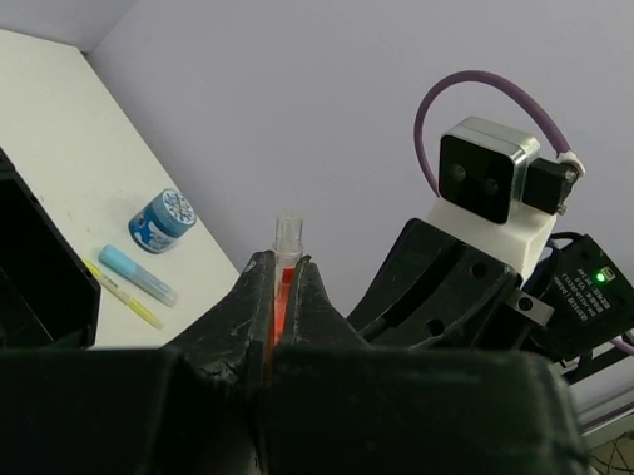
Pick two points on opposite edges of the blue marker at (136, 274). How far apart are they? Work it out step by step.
Actual size ≈ 11.8 cm
Endpoints: (102, 251), (176, 301)
Size in the image = sqrt((176 - 102)^2 + (301 - 251)^2) = 89 px
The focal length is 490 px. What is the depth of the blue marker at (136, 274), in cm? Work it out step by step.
Distance = focal length * actual size / size in the image = 490 * 11.8 / 89 = 65.0 cm
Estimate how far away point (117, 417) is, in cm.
3.2
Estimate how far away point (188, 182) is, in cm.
89.6
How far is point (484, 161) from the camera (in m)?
0.22
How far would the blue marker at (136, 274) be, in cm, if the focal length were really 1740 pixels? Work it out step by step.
Distance = focal length * actual size / size in the image = 1740 * 11.8 / 89 = 230.7 cm
